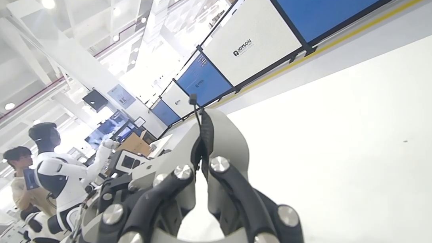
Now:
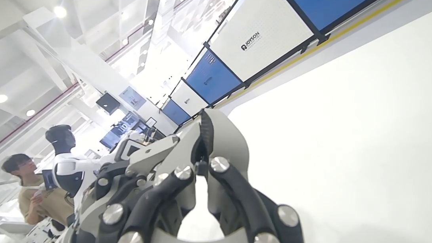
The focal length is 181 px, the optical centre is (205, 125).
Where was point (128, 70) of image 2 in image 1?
[117, 67]
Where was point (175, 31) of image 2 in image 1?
[168, 30]
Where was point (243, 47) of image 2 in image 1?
[235, 53]
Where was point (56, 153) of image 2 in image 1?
[40, 151]
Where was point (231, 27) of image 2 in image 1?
[225, 32]
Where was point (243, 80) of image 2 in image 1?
[234, 85]
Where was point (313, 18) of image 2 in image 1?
[301, 30]
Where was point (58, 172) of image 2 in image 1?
[40, 172]
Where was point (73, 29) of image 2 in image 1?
[61, 22]
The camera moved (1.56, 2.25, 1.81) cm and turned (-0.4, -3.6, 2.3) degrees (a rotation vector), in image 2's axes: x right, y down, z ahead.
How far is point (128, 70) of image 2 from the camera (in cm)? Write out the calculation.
Match in image 1: (117, 67)
Lens distortion: small
With the camera's turn undone = (117, 67) rotated by (0.4, 3.6, -2.3) degrees = (128, 71)
Parallax in y = 71 − 70 = 1 px, too small to triangulate
Estimated depth ≈ 619.9 cm
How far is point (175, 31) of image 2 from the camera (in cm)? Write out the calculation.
Match in image 1: (168, 30)
Lens distortion: small
With the camera's turn undone = (168, 30) rotated by (0.4, 3.6, -2.3) degrees = (176, 31)
Parallax in x = 176 − 175 = 1 px, too small to triangulate
Estimated depth ≈ 631.4 cm
